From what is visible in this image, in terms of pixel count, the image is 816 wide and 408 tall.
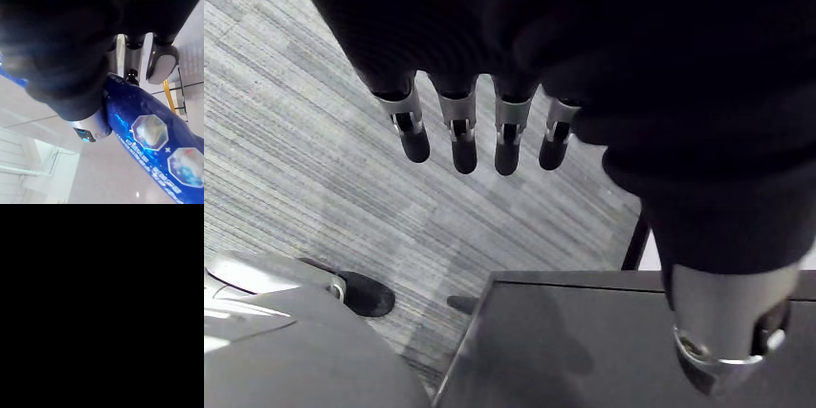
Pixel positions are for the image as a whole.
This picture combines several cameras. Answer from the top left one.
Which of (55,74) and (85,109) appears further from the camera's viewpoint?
(85,109)

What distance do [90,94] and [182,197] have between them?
0.082m

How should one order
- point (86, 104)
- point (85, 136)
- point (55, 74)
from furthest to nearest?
point (85, 136)
point (86, 104)
point (55, 74)

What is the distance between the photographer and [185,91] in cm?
48.9

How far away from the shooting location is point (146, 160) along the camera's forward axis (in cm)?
8.0

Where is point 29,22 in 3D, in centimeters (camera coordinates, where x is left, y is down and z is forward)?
(2.3, -2.5, 4.3)

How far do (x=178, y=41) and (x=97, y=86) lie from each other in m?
0.362

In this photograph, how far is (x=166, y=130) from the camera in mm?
74

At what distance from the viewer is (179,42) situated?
339mm

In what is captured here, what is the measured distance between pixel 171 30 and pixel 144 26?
0.063ft

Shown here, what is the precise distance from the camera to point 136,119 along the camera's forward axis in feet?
0.272

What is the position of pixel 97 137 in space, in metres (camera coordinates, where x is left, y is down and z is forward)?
(0.004, 0.030, 0.108)

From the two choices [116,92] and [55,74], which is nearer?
[55,74]

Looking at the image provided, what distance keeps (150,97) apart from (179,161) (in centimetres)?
4.5

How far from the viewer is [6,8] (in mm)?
41

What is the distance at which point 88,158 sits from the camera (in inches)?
41.61

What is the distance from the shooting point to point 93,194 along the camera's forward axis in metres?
0.887
